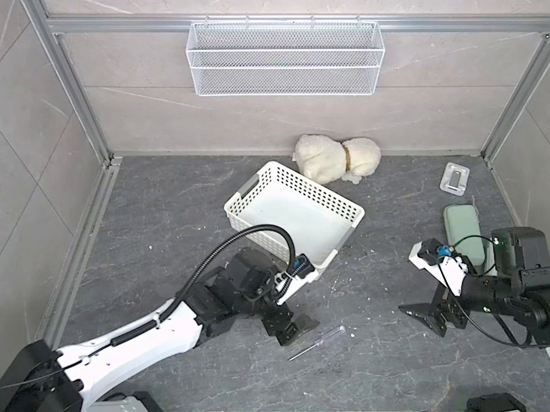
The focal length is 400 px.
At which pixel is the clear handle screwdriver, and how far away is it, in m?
(339, 330), 0.880 m
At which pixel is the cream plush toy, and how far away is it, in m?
(323, 159), 1.088 m
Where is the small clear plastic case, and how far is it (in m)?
(455, 175), 1.160 m
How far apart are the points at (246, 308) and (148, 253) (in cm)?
45.2
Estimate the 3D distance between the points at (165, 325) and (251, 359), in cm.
37.3
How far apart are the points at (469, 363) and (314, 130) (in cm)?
71.3
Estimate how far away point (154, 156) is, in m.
1.230
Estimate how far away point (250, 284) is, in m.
0.640
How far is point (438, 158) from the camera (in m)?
1.240
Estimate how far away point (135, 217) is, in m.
1.089
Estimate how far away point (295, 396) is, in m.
0.805
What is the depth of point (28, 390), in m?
0.466
